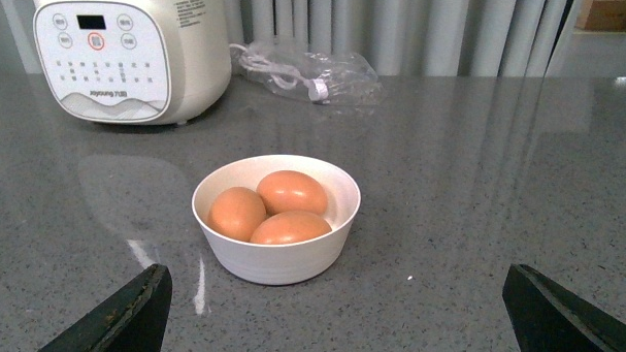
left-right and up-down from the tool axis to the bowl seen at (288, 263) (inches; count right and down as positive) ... (-0.5, 4.1)
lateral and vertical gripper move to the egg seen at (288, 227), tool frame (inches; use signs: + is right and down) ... (-0.6, 3.4)
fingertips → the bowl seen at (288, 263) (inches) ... 6.3
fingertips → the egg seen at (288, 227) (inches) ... 6.5
